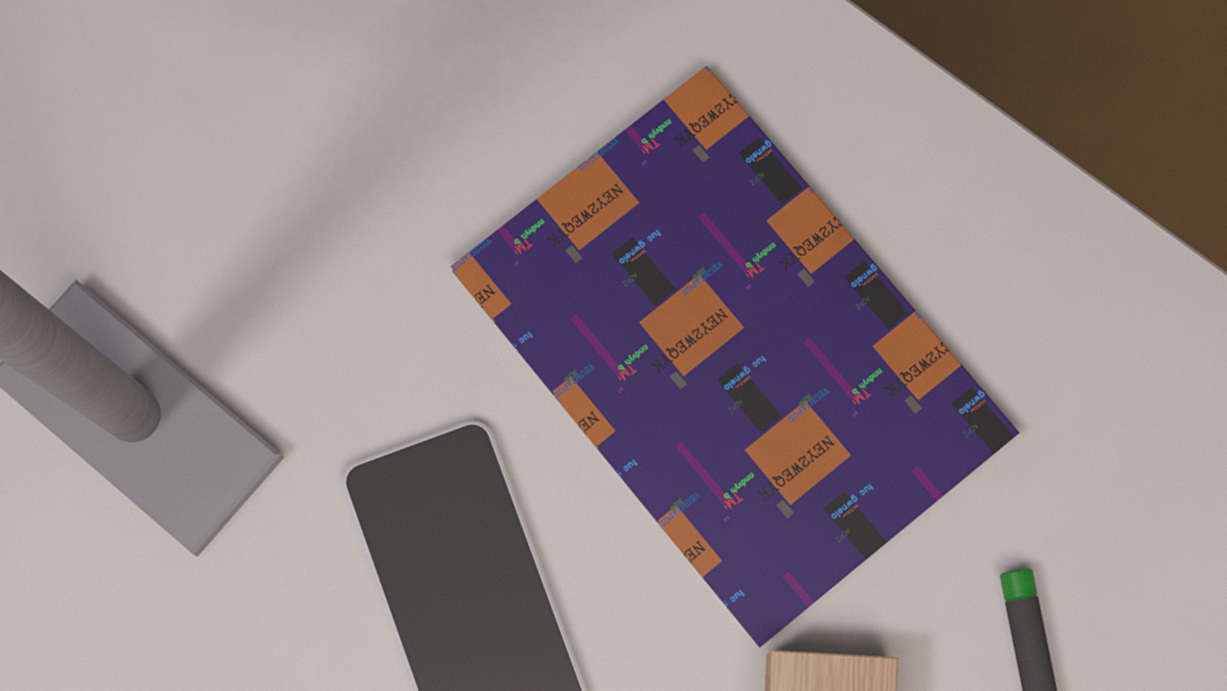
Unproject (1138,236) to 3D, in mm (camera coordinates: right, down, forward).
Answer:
(246, -51, 1071)

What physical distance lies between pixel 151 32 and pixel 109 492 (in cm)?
22.0

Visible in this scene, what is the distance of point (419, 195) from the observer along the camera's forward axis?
1.074 metres

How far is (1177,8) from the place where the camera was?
2048mm

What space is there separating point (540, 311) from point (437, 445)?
0.255ft

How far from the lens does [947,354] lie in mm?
1049

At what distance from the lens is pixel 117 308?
106.4cm

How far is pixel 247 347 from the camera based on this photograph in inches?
41.77

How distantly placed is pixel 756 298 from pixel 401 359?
0.167 metres

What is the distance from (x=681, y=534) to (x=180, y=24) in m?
0.341

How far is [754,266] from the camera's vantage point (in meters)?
1.057

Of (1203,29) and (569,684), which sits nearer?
(569,684)

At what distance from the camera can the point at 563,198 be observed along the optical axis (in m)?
1.063

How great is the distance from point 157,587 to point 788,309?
1.035ft

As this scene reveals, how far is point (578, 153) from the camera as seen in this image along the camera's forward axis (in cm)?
107.8

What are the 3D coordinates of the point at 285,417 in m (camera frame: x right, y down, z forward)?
(-0.152, 0.033, 1.055)

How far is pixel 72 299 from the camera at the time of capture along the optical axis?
1050mm

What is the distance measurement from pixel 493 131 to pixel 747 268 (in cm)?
13.7

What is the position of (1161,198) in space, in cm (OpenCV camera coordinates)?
(48.4, -13.0, 201.6)

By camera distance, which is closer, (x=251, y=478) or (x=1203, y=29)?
(x=251, y=478)
